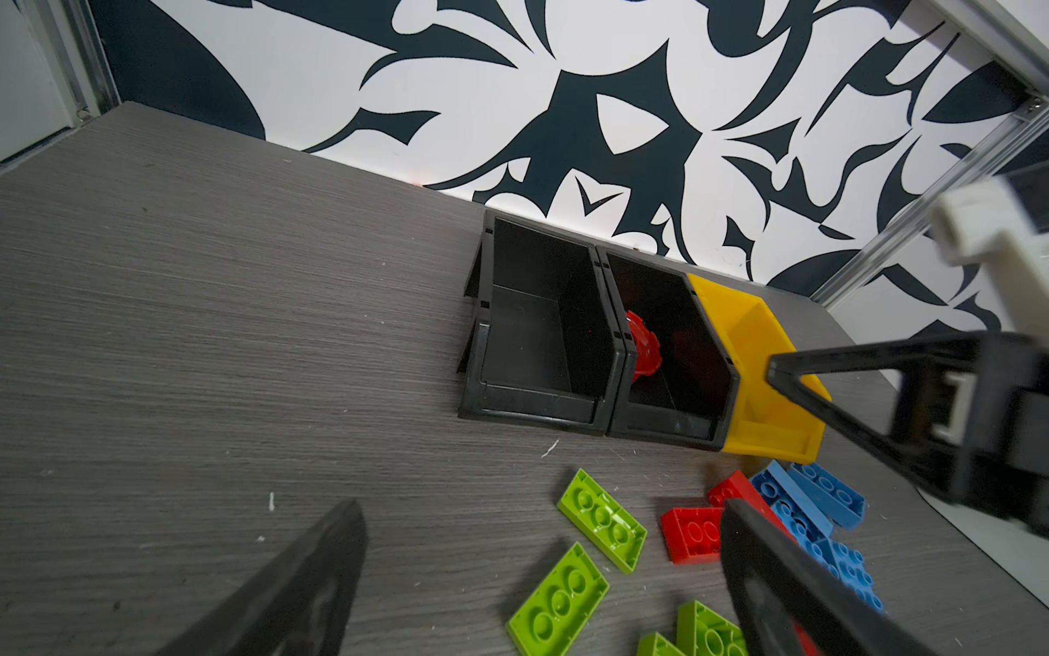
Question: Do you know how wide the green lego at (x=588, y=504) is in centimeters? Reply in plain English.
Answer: About 3.4 centimetres, judging by the image.

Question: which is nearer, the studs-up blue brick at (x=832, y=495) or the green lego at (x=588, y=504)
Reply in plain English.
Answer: That's the green lego.

